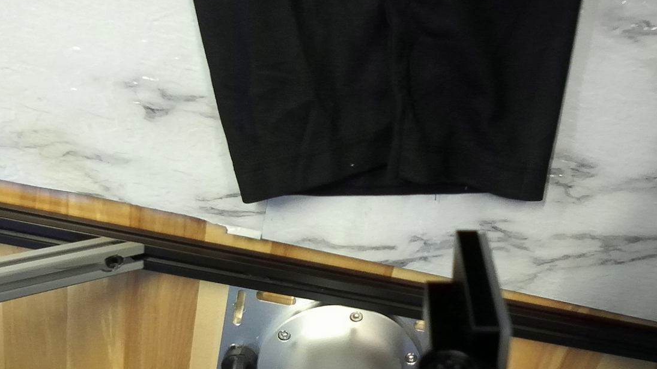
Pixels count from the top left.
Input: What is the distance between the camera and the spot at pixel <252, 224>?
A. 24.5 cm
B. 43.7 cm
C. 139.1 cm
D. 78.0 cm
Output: B
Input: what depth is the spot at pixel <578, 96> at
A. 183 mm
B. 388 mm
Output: B
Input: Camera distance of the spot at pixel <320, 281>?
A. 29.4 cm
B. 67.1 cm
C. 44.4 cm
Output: C
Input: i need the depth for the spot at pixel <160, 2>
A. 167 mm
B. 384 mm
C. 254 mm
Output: B
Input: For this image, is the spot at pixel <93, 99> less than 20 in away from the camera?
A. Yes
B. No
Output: A
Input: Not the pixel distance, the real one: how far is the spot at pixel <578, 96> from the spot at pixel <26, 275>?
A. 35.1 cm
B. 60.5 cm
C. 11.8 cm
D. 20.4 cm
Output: A
